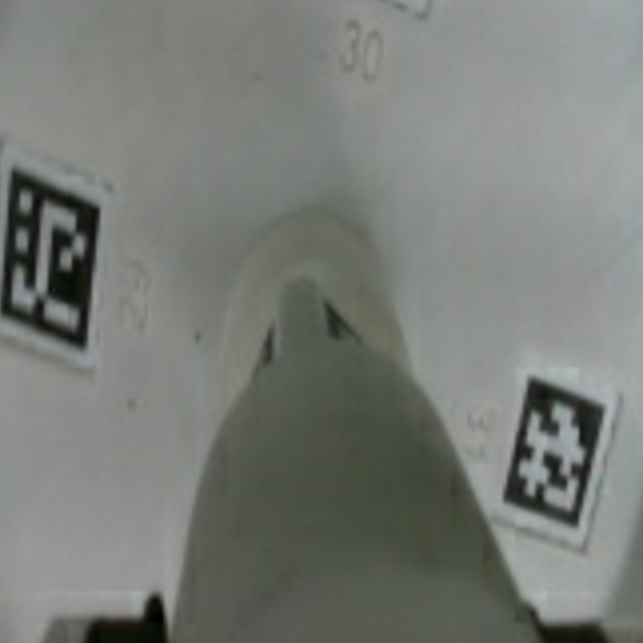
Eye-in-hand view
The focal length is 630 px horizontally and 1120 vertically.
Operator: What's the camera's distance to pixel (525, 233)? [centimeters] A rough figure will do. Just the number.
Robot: 15
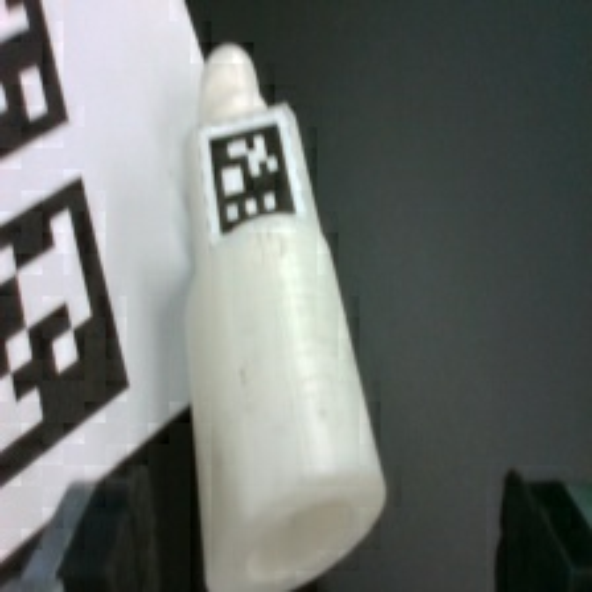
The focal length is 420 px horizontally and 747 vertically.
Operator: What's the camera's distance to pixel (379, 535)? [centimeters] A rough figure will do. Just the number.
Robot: 13
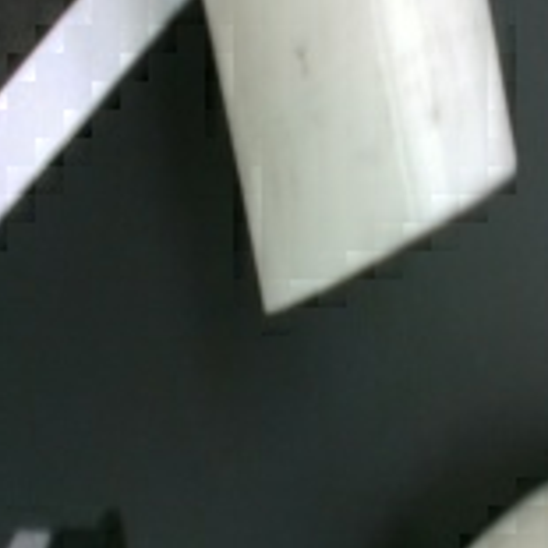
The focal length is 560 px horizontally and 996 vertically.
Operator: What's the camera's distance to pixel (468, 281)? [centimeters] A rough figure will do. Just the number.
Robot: 12
